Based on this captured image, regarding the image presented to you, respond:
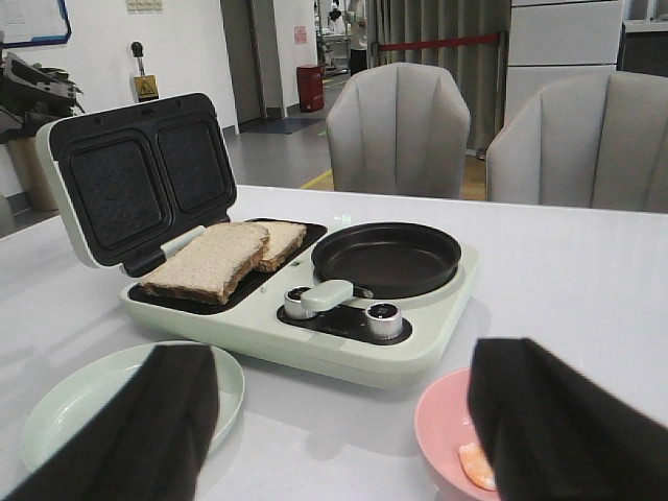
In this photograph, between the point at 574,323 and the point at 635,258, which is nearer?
the point at 574,323

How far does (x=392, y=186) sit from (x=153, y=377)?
1.844 meters

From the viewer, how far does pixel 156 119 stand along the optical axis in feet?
2.060

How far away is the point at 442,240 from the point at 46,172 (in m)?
0.428

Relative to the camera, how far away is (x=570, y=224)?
0.796m

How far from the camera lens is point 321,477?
1.279 ft

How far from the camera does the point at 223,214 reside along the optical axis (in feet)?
2.400

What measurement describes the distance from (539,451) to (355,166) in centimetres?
179.7

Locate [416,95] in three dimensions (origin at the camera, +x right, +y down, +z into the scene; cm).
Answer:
(29.8, -49.7, 179.2)

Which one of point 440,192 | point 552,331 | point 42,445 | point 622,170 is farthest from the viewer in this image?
point 440,192

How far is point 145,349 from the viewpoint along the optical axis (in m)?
0.529

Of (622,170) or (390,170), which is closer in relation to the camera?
(622,170)

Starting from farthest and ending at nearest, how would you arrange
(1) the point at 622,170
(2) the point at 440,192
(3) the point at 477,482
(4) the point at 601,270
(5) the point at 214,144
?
(2) the point at 440,192, (1) the point at 622,170, (5) the point at 214,144, (4) the point at 601,270, (3) the point at 477,482

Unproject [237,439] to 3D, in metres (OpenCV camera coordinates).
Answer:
(-0.078, 0.168, 0.430)

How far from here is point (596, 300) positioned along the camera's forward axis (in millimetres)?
593

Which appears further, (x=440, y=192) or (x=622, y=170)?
(x=440, y=192)

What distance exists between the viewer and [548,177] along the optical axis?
50.24 inches

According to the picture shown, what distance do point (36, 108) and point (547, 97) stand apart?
111.6 cm

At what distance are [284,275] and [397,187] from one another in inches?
54.35

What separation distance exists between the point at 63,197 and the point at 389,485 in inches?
16.32

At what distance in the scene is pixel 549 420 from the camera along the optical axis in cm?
7.5

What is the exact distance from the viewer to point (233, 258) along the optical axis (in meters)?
0.564

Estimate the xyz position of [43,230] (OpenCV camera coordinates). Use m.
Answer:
(-0.524, -0.015, 0.944)
